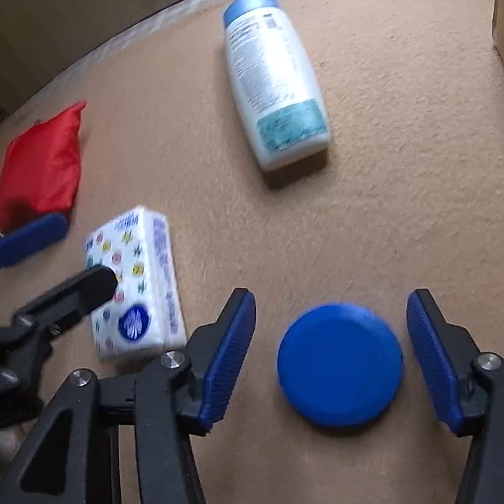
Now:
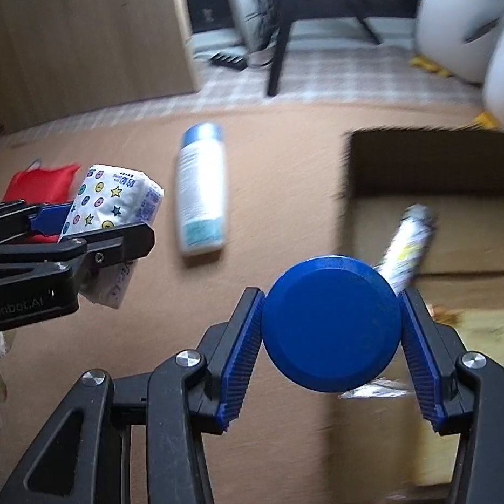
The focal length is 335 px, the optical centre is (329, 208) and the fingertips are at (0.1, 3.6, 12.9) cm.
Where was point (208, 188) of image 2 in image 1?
[280, 62]
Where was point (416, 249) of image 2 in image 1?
out of view
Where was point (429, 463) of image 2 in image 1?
out of view
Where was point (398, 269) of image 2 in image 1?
out of view
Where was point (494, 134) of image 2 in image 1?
out of view
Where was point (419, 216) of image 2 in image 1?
out of view
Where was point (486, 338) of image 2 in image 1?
out of view
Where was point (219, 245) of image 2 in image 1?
[322, 142]
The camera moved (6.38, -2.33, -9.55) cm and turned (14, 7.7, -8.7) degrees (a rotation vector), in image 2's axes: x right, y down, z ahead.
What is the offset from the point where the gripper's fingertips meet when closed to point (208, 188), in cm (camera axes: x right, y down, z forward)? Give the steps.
Same point in image 1: (280, 62)
Lens distortion: too large to triangulate
Depth: about 26.9 cm
Right of the camera: about -10.2 cm
Down from the camera: about -1.7 cm
From the fingertips = (right, down, depth) - fingertips = (-10.2, -1.7, 26.9) - (0.1, 3.6, 12.9) = (-10.3, -5.3, 14.0) cm
Between the fingers? no
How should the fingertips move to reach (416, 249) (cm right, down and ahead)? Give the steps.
Same point in image 1: out of view, so can't triangulate
Depth: about 22.6 cm
Right of the camera: about 6.1 cm
Down from the camera: about 2.8 cm
From the fingertips = (right, down, depth) - fingertips = (6.1, 2.8, 22.6) - (0.1, 3.6, 12.9) = (6.0, -0.8, 9.7) cm
Between the fingers? no
